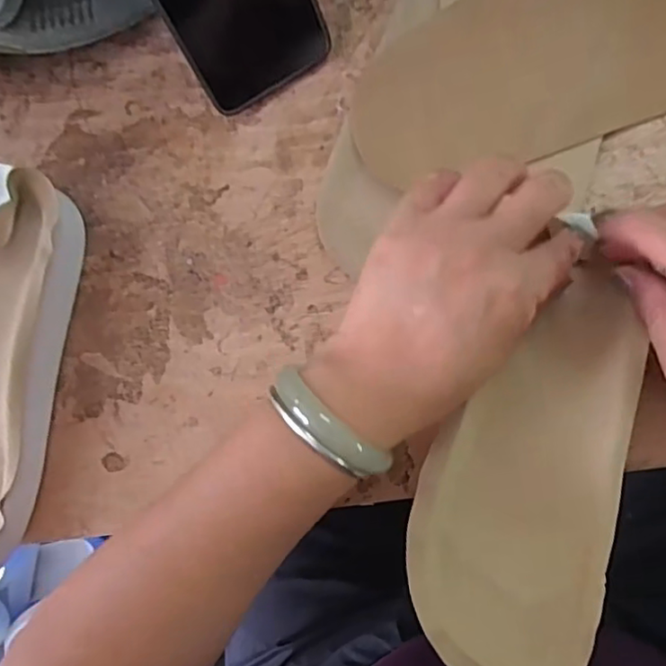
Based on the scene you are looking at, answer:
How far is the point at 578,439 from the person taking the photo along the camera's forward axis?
30.5 cm

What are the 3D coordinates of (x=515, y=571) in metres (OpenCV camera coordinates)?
(0.098, 0.127, 0.301)

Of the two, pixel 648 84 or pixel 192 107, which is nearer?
pixel 648 84

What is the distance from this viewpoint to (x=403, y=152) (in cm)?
38.7

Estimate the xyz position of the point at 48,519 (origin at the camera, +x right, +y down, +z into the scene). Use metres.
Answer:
(-0.176, 0.119, 0.378)

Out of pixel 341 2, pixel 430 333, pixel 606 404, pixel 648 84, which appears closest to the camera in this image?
pixel 430 333

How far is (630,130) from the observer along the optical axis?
0.372m

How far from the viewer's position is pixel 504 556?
0.997ft

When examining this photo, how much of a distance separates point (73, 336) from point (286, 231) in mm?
149

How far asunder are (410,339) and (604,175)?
17.7 cm

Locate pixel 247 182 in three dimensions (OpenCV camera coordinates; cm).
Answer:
(-4.9, -8.3, 41.0)

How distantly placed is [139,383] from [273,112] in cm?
18.2

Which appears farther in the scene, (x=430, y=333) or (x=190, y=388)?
(x=190, y=388)

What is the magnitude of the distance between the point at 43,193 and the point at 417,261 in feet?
0.771

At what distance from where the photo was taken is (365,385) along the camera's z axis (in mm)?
276

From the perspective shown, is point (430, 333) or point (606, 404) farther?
point (606, 404)

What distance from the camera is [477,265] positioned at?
26.9 cm

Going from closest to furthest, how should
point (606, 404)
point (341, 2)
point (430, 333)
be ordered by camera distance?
point (430, 333), point (606, 404), point (341, 2)

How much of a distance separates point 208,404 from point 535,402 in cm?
19.3

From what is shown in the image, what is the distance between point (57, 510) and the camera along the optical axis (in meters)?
0.380

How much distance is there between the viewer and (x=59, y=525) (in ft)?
1.234

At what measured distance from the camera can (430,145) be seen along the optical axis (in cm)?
38.3

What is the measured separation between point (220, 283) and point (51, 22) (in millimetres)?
173
